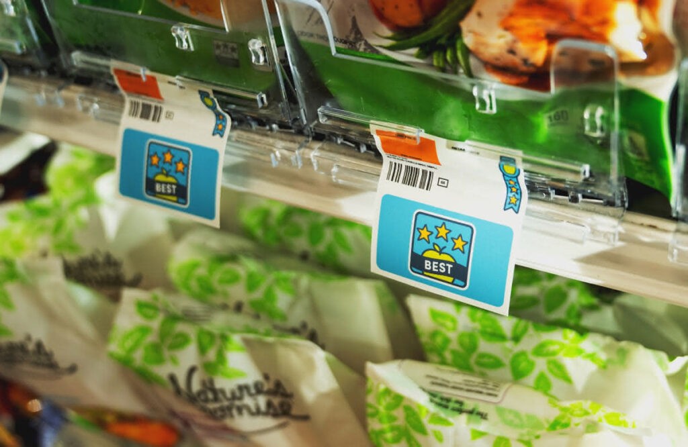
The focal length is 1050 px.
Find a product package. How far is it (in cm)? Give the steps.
Pixel: (237, 376)
Endpoints: (115, 327), (363, 427)
Apparent span = √((363 - 115)² + (427 - 327)²) = 267 px
Real span ≈ 14.9 cm
Depth = focal length · real span / apparent span = 1050 · 14.9 / 267 = 58.6 cm
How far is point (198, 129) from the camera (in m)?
0.51
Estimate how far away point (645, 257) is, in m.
0.43
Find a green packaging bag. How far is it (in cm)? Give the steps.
Pixel: (294, 297)
Endpoints: (173, 252), (418, 346)
Apparent span = √((418 - 173)² + (346 - 252)²) = 262 px
Real span ≈ 15.3 cm
Depth = focal length · real span / apparent span = 1050 · 15.3 / 262 = 61.3 cm
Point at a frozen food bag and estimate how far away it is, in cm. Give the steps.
Pixel: (490, 413)
Endpoints: (369, 396), (682, 437)
Apparent span = √((682 - 369)² + (437 - 396)²) = 316 px
Real span ≈ 14.9 cm
Depth = focal length · real span / apparent span = 1050 · 14.9 / 316 = 49.5 cm
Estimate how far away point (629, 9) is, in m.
0.39
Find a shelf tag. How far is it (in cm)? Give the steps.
Pixel: (448, 217)
Endpoints: (404, 134), (498, 313)
Apparent span = √((498 - 404)² + (313 - 134)²) = 202 px
Real span ≈ 8.7 cm
Depth = focal length · real span / apparent span = 1050 · 8.7 / 202 = 45.2 cm
